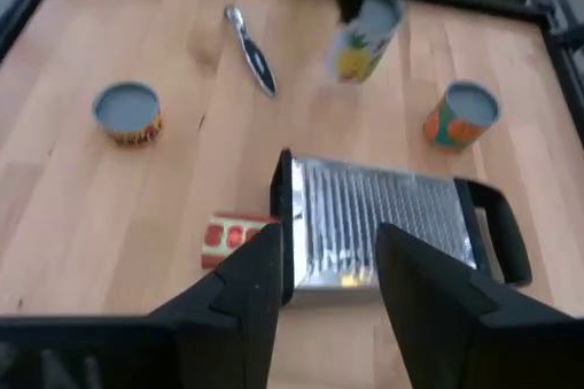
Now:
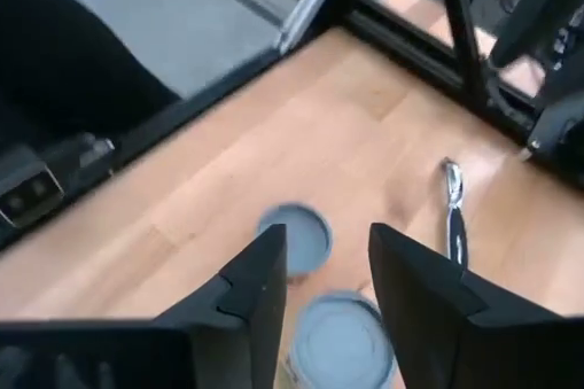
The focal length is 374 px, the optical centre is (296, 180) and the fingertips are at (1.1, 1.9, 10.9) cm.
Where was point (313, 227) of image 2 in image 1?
[138, 94]
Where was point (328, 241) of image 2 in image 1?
[153, 95]
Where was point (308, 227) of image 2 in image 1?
[133, 95]
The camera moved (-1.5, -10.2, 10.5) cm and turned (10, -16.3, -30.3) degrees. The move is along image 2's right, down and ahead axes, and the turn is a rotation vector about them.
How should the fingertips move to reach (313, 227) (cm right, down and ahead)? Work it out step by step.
Match in image 1: (138, 94)
Lens distortion: small
Without the rotation = (138, 94) rotated by (-10, 16.3, 30.3) degrees = (293, 126)
Parallax in y = 126 - 227 = -101 px
Pixels from centre = 126 - 180 = -54 px
Depth = (focal length × move down - pixels from centre × move ahead) / parallax = (374 × (-10.2) - (-54) × 10.5) / (-101) = (-3814.8 - (-567)) / (-101) = -3247.8 / (-101) = 32.2 cm
Right of the camera = (x - centre x) × depth / focal length = (313 - 296) × 32.2 / 374 = 1.5 cm
Down from the camera = (y - centre y) × depth / focal length = (227 - 180) × 32.2 / 374 = 4.0 cm
Offset = (right, down, depth) - fingertips = (1.5, 4.0, 32.2) - (1.1, 1.9, 10.9) = (0.4, 2.1, 21.3) cm
If I closed now, would that point be between the fingertips? no
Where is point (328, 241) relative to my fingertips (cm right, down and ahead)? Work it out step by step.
Match in image 1: (153, 95)
Lens distortion: small
Without the rotation = (153, 95) rotated by (-10, 16.3, 30.3) degrees = (304, 133)
Parallax in y = 133 - 241 = -108 px
Pixels from centre = 133 - 180 = -47 px
Depth = (focal length × move down - pixels from centre × move ahead) / parallax = (374 × (-10.2) - (-47) × 10.5) / (-108) = (-3814.8 - (-493.5)) / (-108) = -3321.3 / (-108) = 30.8 cm
Right of the camera = (x - centre x) × depth / focal length = (328 - 296) × 30.8 / 374 = 2.6 cm
Down from the camera = (y - centre y) × depth / focal length = (241 - 180) × 30.8 / 374 = 5.0 cm
Offset = (right, down, depth) - fingertips = (2.6, 5.0, 30.8) - (1.1, 1.9, 10.9) = (1.5, 3.1, 19.9) cm
If I closed now, would that point be between the fingertips? no
